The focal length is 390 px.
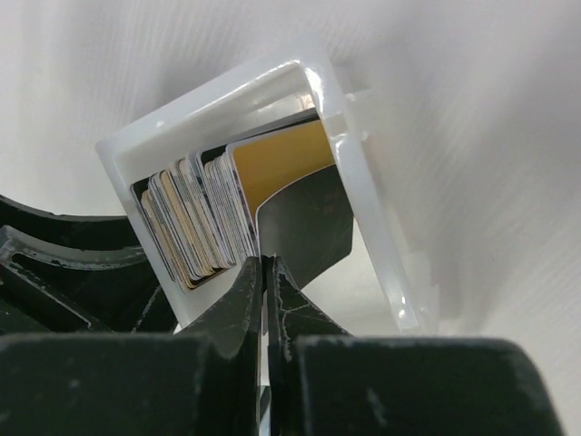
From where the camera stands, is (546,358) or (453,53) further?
(546,358)

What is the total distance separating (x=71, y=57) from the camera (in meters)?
0.27

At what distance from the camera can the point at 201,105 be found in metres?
0.16

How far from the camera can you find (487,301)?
0.23 m

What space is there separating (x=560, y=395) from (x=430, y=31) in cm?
21.2

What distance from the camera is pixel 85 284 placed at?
0.17 metres

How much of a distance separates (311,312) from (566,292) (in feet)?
0.60

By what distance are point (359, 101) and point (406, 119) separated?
0.03m

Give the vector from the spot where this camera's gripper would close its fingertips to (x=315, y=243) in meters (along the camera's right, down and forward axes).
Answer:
(0.022, -0.005, 0.036)

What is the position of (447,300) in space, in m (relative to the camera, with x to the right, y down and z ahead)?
(0.091, 0.048, 0.233)

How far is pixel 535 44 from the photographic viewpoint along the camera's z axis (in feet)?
0.59

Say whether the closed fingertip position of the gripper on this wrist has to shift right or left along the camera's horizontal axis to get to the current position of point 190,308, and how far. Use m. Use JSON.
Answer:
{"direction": "left", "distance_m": 0.042}

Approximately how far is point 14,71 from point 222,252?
24.6 cm

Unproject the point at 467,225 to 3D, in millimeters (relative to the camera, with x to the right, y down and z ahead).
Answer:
(94, 4, 215)

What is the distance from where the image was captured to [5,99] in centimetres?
29.9

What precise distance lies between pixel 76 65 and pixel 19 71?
0.06 meters

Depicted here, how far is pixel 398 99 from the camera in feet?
0.68

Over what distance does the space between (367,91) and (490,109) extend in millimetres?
60

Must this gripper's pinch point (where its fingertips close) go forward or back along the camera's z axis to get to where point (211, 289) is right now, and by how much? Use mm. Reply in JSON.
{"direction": "forward", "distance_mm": 49}

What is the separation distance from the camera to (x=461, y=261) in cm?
22.3

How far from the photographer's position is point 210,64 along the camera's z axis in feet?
0.77

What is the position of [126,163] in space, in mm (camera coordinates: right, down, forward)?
(-79, -26, 184)

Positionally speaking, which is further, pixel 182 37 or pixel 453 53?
pixel 182 37

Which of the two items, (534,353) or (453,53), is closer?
(453,53)

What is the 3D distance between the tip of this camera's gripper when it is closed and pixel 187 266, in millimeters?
57
